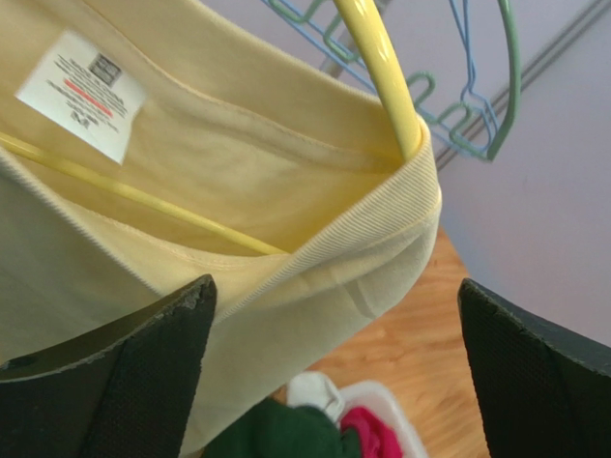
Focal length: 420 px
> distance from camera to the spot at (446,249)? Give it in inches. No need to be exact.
approximately 38in
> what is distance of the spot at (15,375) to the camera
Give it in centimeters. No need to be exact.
approximately 7cm
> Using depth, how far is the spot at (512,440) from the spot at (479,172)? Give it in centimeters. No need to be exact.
approximately 92cm
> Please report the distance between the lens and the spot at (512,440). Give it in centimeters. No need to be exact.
approximately 10cm
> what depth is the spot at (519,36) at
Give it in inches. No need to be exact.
approximately 30in
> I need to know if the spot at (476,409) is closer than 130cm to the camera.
yes
